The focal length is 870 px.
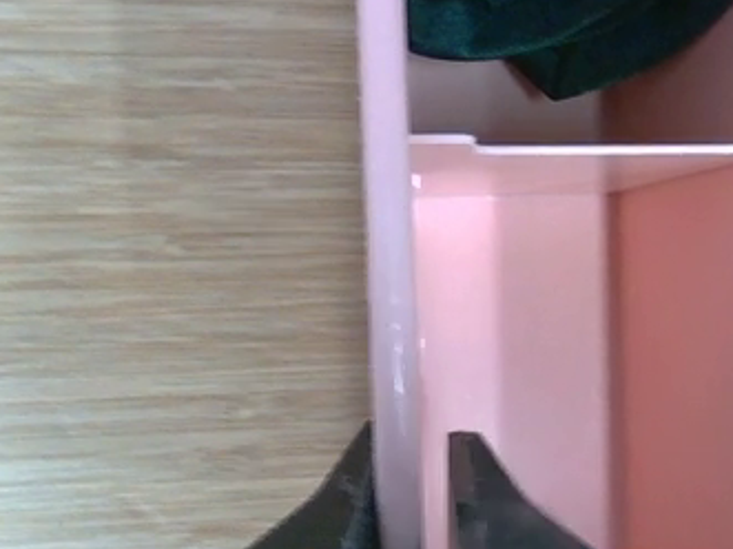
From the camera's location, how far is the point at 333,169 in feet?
0.606

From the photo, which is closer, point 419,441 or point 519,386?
point 419,441

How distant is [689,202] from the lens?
15.6 cm

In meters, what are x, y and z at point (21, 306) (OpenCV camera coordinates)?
(-0.068, 0.007, 0.179)

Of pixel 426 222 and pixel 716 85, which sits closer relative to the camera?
pixel 716 85

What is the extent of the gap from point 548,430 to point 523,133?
0.213ft

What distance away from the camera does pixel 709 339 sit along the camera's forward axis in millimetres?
150

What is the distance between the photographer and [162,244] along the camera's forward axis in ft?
0.595

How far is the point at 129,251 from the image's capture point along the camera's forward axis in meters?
0.181

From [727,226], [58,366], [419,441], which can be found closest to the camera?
[419,441]

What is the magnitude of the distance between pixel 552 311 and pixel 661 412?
0.032 meters

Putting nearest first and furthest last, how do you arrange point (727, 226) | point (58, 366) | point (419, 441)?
1. point (419, 441)
2. point (727, 226)
3. point (58, 366)

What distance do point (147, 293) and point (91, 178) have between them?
0.082 ft

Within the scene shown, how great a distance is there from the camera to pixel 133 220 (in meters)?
0.181

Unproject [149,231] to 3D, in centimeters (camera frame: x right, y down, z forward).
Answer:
(-4.3, -0.8, 18.1)

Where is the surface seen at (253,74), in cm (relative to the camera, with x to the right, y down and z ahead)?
(-2.3, -4.0, 18.3)

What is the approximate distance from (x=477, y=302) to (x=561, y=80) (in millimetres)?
49

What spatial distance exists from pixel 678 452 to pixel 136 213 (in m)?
0.118

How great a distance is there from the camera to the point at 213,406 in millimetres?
182

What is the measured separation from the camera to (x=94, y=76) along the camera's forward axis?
0.592 ft

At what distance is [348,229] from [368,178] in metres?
0.082

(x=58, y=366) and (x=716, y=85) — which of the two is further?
(x=58, y=366)

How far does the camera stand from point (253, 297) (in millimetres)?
183
